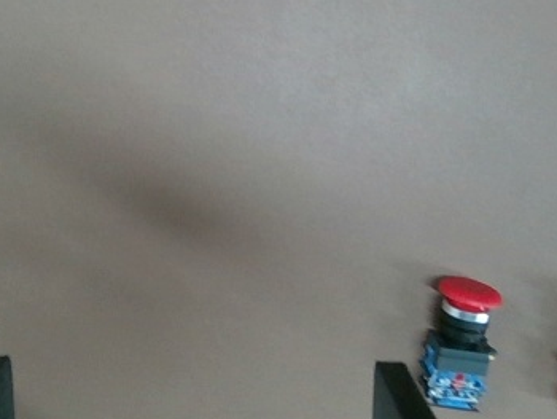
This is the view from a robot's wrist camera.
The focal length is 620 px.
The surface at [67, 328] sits 41.8 centimetres from the camera.
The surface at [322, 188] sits 40.4 centimetres from the camera.
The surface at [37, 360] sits 42.2 centimetres from the camera.
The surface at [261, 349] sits 42.5 centimetres from the camera.
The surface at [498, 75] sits 39.3 centimetres from the camera.
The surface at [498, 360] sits 43.1 centimetres from the camera.
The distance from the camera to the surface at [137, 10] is 37.8 centimetres.
